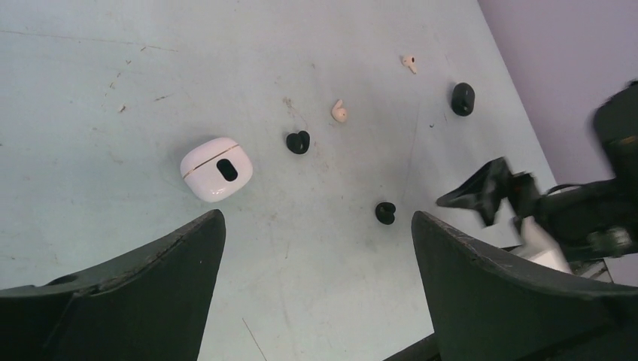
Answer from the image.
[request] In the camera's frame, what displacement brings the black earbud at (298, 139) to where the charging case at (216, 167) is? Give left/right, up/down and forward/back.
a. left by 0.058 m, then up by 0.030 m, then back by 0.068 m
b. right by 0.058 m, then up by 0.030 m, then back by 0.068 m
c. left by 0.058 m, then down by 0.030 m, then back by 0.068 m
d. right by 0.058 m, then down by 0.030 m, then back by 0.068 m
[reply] c.
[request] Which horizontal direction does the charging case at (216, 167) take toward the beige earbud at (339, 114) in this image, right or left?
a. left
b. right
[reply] b.
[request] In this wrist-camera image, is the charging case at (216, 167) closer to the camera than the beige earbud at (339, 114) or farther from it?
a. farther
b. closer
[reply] b.
